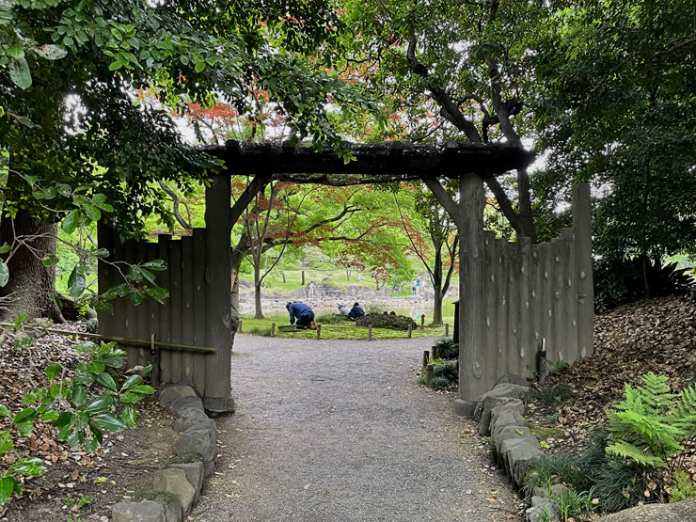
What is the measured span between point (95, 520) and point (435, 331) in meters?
12.2

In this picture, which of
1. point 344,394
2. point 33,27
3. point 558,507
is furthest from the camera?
point 344,394

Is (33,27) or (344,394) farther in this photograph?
(344,394)

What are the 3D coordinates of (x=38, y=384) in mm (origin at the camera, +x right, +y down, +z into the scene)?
(-2924, 1162, 4533)

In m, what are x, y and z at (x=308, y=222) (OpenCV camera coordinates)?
(-1.10, -1.09, 13.47)

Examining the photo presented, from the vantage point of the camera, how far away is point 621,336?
6865mm

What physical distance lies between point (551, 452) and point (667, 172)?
5.25m

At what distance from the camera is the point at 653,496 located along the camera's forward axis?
8.50 feet

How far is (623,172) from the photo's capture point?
7.65m

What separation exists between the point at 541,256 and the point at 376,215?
896 centimetres

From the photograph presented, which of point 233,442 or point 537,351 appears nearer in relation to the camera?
point 233,442

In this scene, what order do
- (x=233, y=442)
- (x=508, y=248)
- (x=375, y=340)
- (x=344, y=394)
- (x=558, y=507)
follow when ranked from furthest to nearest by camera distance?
(x=375, y=340), (x=344, y=394), (x=508, y=248), (x=233, y=442), (x=558, y=507)

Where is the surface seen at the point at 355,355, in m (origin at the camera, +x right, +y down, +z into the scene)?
(0.15, 1.98, 10.04)

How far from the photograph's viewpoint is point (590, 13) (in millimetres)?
5400

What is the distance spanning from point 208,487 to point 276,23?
4474 mm

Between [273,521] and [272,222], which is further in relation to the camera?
[272,222]

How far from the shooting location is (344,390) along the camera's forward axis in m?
6.93

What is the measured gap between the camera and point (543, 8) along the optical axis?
678 centimetres

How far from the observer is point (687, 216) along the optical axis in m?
7.43

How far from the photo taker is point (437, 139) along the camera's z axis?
30.2 feet

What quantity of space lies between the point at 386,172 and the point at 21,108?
11.6 ft

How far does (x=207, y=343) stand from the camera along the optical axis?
540 centimetres

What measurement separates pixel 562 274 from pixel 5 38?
19.2ft
